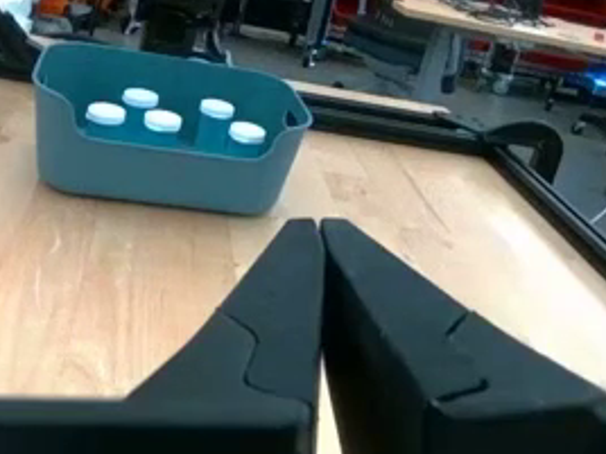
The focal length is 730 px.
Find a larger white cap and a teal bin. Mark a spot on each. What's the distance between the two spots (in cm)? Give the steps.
Larger white cap: at (141, 98), depth ≈ 55.8 cm
Teal bin: at (91, 166), depth ≈ 50.8 cm
Difference in the image plane ≈ 5.6 cm
Depth difference = 55.8 - 50.8 = 5.0 cm
Distance = √(difference in the image plane² + depth difference²) = √(5.6² + 5.0²) = 7.5 cm
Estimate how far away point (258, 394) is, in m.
0.058
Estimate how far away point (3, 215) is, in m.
0.477
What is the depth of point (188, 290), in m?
0.440
